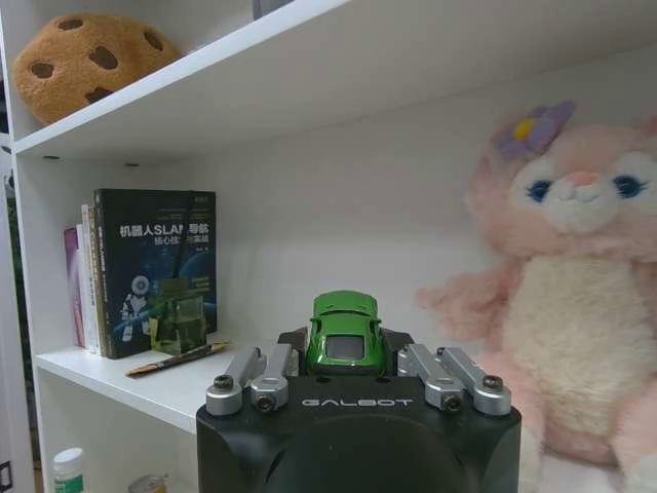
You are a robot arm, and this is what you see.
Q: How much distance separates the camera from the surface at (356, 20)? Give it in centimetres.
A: 28.1
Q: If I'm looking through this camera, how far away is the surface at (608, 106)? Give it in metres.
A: 0.366
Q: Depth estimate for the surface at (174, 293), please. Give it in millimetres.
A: 614
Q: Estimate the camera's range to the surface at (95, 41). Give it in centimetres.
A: 60.9
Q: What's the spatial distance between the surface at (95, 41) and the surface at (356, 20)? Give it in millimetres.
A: 520
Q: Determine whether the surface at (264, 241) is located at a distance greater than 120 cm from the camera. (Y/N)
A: N.
